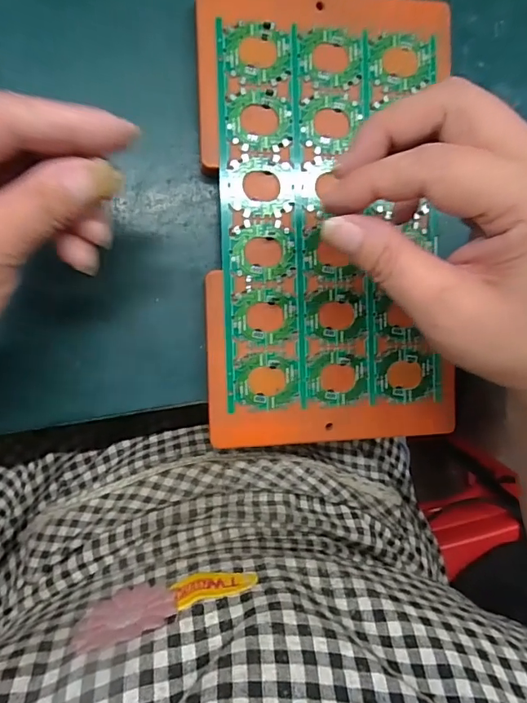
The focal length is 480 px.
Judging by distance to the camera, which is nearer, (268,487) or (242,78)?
(242,78)

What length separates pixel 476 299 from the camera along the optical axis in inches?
6.58

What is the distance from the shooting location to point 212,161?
0.249 meters

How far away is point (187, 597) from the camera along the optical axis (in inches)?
7.65

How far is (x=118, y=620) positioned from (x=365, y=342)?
175 millimetres

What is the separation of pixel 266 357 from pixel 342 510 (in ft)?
0.415

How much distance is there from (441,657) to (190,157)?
0.260 metres

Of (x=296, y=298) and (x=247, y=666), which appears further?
(x=296, y=298)

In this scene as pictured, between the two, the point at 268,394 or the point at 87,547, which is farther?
the point at 87,547

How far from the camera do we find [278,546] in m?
0.282

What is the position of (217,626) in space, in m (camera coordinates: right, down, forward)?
(-0.017, 0.104, 0.182)

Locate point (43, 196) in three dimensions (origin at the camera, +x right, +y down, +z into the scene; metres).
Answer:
(-0.076, -0.054, 0.166)

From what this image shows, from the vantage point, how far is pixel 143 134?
256 millimetres

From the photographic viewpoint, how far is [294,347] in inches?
10.15

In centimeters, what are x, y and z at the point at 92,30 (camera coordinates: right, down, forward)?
(-8.9, -16.7, 24.9)

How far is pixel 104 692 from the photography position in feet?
0.528

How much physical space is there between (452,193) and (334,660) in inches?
6.56

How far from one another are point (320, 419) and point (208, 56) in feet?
0.652

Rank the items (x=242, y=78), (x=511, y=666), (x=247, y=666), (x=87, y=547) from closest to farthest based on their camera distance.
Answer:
(x=247, y=666) → (x=511, y=666) → (x=242, y=78) → (x=87, y=547)

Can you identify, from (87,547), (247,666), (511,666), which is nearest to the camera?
(247,666)

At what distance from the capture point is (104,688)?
162mm

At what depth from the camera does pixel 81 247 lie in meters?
0.189

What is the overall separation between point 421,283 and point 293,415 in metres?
0.112
